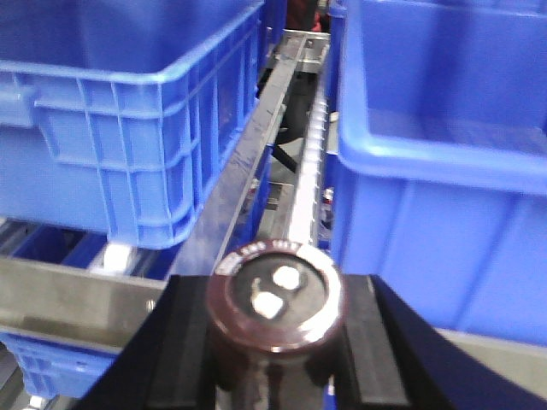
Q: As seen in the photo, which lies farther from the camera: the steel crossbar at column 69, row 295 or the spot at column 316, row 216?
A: The spot at column 316, row 216 is further.
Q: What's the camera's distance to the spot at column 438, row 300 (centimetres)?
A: 31.2 centimetres from the camera.
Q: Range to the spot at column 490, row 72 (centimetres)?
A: Close to 63.0 centimetres.
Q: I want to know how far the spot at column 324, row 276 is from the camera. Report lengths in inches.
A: It's roughly 3.6 inches from the lens.
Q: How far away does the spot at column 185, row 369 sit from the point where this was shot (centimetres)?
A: Approximately 7.9 centimetres.
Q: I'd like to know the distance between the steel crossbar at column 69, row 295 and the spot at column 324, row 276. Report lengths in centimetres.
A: Best guess: 32.9 centimetres.
